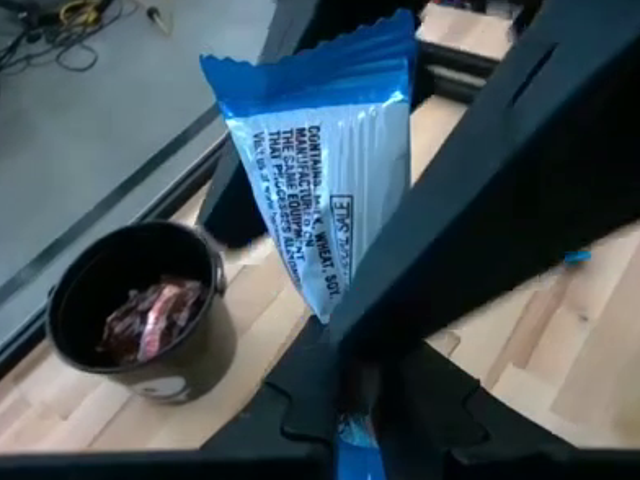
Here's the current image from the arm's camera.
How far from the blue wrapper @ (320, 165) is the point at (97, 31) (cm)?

Around 303.4 centimetres.

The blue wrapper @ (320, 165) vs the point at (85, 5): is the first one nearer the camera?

Yes.

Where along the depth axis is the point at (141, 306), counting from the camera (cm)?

Around 47.9 centimetres.

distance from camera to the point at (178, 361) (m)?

Around 0.409 metres.

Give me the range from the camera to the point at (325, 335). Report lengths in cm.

Around 9.0 centimetres.

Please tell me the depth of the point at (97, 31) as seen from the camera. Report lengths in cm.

Around 268.8 centimetres.

